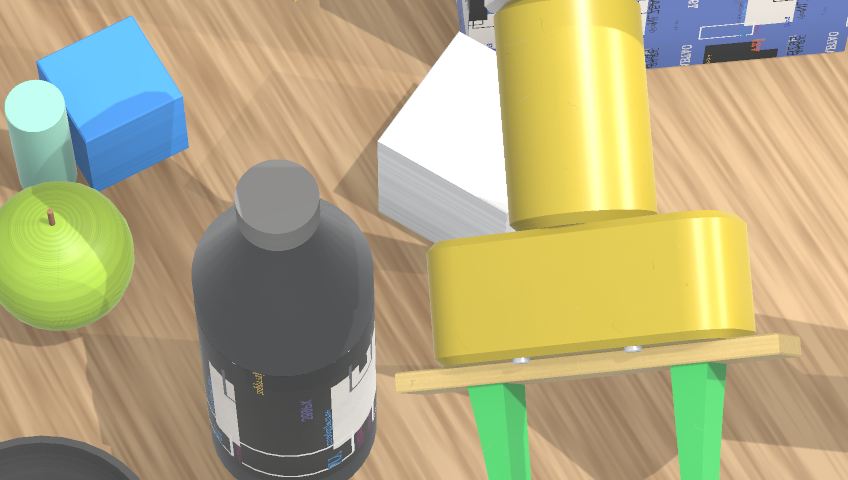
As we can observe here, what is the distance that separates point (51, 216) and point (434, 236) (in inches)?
6.44

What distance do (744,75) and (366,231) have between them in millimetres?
178

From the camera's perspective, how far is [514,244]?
0.95 m

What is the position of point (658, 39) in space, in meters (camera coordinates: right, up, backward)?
(0.099, 0.084, -1.401)

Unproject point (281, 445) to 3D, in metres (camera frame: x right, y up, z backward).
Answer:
(-0.055, -0.079, -1.283)

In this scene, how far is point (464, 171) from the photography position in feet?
4.36

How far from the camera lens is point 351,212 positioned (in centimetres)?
139.0

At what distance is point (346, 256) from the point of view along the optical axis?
1210 mm

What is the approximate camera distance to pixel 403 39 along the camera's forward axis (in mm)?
1429

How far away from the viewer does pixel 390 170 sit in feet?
4.43

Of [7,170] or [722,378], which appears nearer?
[722,378]

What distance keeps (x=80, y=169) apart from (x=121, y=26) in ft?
0.21

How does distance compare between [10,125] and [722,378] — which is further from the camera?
[10,125]

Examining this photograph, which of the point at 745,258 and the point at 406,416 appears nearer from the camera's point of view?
the point at 745,258

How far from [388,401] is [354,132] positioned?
0.13 m

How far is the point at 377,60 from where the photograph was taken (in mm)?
1424

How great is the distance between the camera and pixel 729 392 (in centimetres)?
135.2
